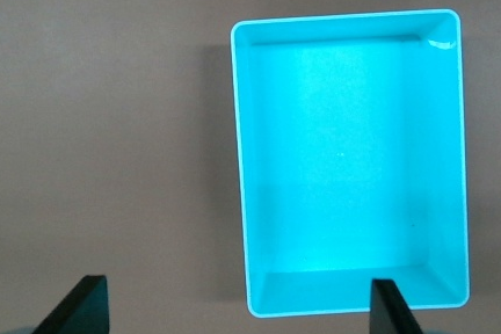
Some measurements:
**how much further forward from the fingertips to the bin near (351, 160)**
40.5 centimetres

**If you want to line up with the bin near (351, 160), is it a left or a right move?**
right

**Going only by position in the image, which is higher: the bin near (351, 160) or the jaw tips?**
the bin near (351, 160)

